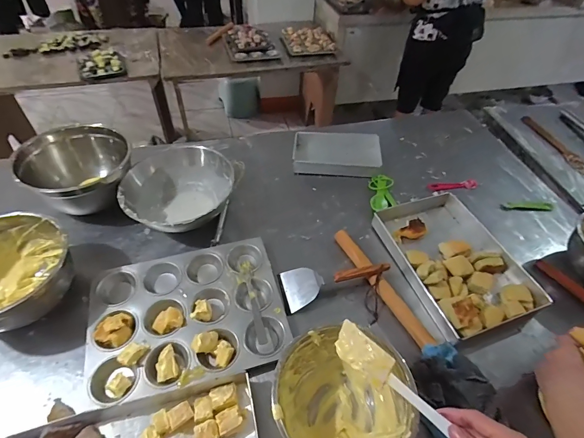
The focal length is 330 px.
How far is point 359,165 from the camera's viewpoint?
2.827 feet

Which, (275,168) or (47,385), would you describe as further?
(275,168)

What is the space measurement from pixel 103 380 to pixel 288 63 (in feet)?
5.383

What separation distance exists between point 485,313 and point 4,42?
2.287 metres

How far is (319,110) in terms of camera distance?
7.025ft

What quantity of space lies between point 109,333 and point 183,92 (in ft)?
7.271

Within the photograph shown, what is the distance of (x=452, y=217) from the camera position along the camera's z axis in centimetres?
79.7

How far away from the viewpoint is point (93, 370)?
538mm

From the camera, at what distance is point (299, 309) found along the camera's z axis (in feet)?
2.082

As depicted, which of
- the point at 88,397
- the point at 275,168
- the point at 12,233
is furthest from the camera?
the point at 275,168

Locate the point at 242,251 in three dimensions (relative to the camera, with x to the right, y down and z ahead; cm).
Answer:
(-10.2, 6.7, 69.2)

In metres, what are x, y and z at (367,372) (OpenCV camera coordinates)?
(0.095, 0.195, 0.423)

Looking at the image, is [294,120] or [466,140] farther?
[294,120]

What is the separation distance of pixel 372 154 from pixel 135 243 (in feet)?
2.031

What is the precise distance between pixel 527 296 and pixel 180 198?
76.7 centimetres

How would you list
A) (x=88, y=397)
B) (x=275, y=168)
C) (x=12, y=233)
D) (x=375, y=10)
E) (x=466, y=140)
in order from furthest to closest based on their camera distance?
(x=375, y=10), (x=466, y=140), (x=275, y=168), (x=12, y=233), (x=88, y=397)

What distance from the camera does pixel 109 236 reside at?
2.384 ft

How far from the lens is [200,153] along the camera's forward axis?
730 mm

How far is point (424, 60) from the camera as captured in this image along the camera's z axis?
168.9 centimetres

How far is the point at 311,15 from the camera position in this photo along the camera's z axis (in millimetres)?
2003

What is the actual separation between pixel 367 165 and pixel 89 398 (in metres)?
0.743

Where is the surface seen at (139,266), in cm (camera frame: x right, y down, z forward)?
(-29.8, 9.3, 65.2)

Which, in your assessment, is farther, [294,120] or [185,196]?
[294,120]
